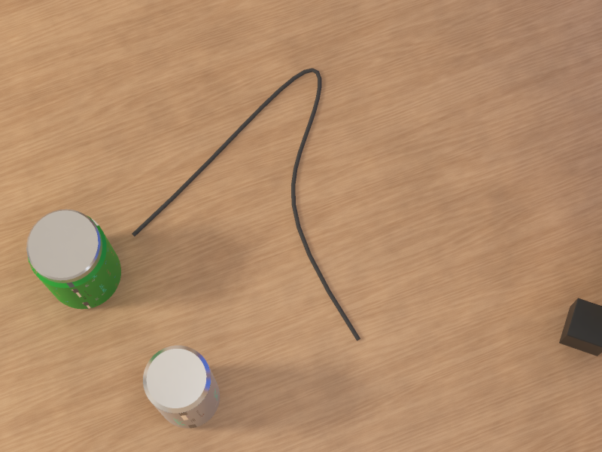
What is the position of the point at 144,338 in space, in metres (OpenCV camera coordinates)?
(-0.170, 0.122, 1.266)

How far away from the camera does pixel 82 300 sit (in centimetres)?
123.6

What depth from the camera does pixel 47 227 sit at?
1177mm

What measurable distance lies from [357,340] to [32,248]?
1.163ft

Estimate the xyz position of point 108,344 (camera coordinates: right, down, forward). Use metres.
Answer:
(-0.207, 0.128, 1.264)

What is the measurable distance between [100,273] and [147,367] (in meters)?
0.120

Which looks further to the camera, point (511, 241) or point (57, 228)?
point (511, 241)

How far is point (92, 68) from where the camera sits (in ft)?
4.461

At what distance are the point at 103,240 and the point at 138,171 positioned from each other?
15.3cm

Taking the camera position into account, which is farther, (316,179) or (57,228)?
(316,179)

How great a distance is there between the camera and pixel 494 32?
1368mm

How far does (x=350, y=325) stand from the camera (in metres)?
1.263

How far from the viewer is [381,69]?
1.356m

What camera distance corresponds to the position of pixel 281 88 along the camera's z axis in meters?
1.345

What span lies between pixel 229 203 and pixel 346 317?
0.185m

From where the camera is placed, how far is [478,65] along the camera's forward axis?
135.6 centimetres

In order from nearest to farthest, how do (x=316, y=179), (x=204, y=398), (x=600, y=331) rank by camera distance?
(x=204, y=398) < (x=600, y=331) < (x=316, y=179)
